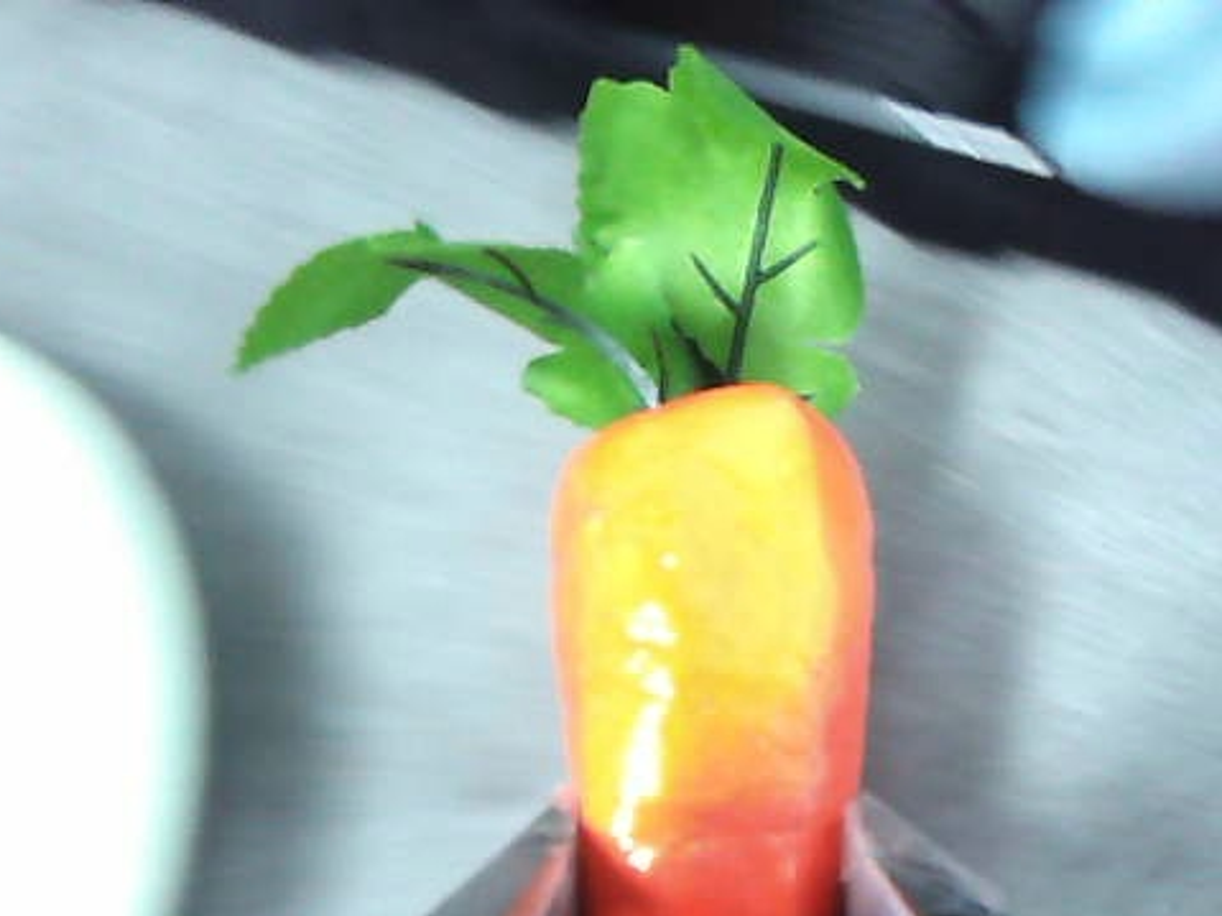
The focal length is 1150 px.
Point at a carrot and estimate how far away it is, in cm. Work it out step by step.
Pixel: (713, 588)
Edges: (580, 805), (845, 805)
Apparent size = 845 - 580 = 265 px
Physical size ≈ 2.8 cm
Distance = focal length · physical size / apparent size = 1150 · 2.8 / 265 = 12.2 cm
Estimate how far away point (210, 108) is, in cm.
24.8
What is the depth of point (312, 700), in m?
0.193
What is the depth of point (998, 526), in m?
0.186
